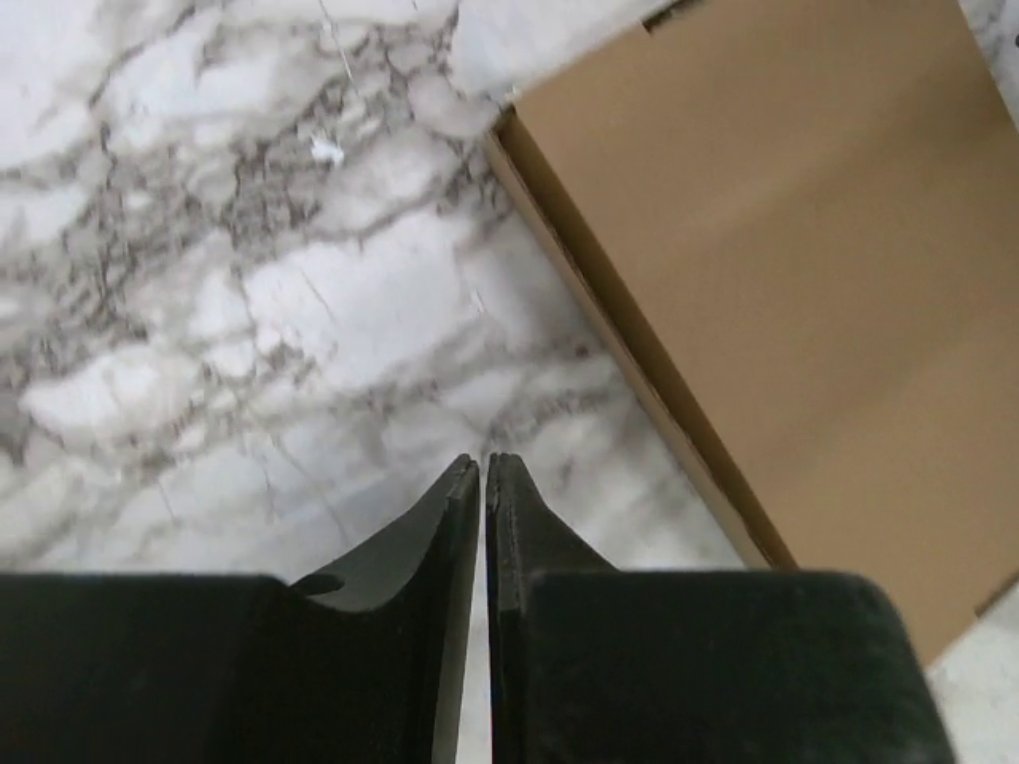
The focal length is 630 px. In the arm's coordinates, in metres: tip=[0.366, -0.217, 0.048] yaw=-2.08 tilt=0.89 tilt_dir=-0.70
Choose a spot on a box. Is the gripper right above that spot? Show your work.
Box: pixel (769, 190)
Where the gripper would land: (464, 453)
Offset right in the image ≈ 0.075 m
Offset up in the image ≈ 0.071 m
Image right, in the arm's axes = (cos(yaw), sin(yaw)) = (cos(-2.08), sin(-2.08)) = (-0.487, -0.873)
Image up, in the arm's axes = (-sin(yaw), cos(yaw)) = (0.873, -0.487)
Move = offset right × image right + offset up × image up = 0.075 × (-0.487, -0.873) + 0.071 × (0.873, -0.487) = (0.025, -0.100) m
Goal = tip + move = (0.366, -0.217) + (0.025, -0.100) = (0.391, -0.317) m
Distance to move = √(0.025² + (-0.100)²) = 0.103 m
Lined up (within 0.02 m)? 0.103 ≥ 0.02, so no
